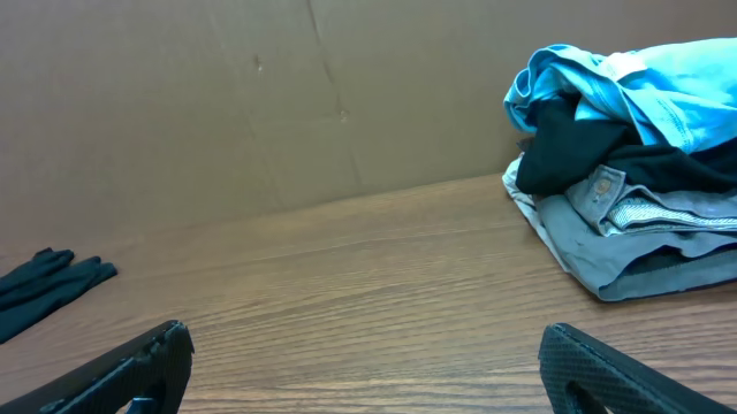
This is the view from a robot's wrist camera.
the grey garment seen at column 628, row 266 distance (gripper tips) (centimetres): 31
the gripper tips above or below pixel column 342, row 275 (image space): below
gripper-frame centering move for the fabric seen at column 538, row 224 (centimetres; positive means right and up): (19, -12)
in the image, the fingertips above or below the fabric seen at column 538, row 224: below
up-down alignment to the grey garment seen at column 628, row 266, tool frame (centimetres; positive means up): -10
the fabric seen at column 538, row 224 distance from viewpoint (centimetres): 42
